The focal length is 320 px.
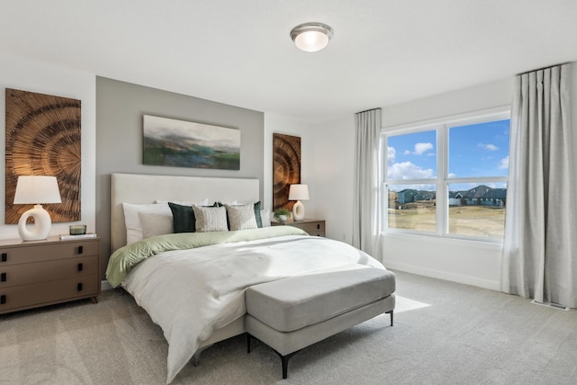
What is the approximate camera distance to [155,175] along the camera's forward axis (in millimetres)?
4060

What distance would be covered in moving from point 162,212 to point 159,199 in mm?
343

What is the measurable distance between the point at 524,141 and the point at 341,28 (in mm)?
2508

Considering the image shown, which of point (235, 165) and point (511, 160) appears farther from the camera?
point (235, 165)

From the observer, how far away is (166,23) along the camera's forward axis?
2.51 metres

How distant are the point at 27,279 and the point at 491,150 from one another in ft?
17.1

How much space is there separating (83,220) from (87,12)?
2180 mm

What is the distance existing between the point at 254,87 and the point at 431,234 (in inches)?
123

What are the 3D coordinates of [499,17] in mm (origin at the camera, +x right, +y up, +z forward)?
(1592, 1319, 2418)

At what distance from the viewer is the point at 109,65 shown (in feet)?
10.9

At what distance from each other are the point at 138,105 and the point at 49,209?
154cm

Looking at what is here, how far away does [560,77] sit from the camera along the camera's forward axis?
3314mm

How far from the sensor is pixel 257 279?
235 centimetres

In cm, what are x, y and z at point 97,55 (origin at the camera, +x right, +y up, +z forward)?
(-185, 133, 309)

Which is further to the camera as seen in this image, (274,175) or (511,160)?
(274,175)

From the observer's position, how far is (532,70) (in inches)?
136

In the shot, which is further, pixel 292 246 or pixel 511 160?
pixel 511 160

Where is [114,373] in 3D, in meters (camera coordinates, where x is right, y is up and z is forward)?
(-1.09, -1.14, 2.00)

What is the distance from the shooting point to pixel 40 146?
3.27 meters

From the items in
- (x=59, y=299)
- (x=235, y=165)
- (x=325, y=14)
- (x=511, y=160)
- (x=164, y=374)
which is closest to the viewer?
(x=164, y=374)

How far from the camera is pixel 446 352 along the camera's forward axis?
2312mm

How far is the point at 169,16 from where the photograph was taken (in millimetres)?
2422

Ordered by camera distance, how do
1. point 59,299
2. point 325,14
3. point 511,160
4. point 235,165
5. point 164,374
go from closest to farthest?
point 164,374
point 325,14
point 59,299
point 511,160
point 235,165
